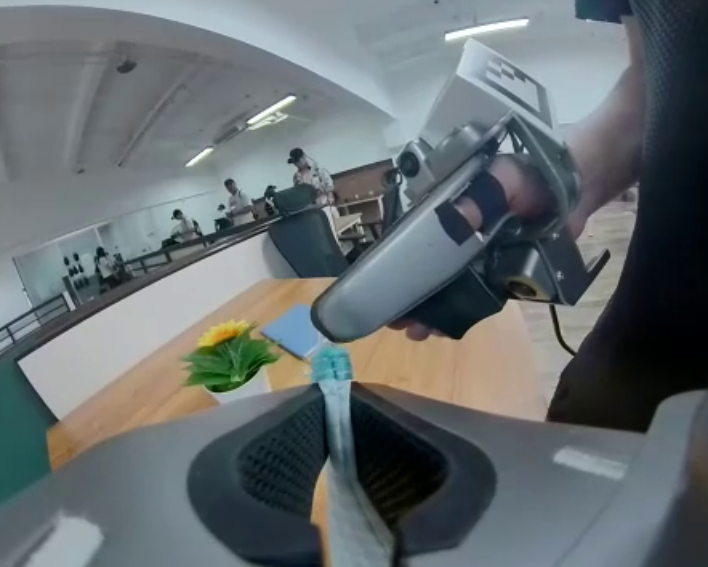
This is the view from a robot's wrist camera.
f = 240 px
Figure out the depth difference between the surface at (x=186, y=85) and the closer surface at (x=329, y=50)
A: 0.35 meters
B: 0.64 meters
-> B
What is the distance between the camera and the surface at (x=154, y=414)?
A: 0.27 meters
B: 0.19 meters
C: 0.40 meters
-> C
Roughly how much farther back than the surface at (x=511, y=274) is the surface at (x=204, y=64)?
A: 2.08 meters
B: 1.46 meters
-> A
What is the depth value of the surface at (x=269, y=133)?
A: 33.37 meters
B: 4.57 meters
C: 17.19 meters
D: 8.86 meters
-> B
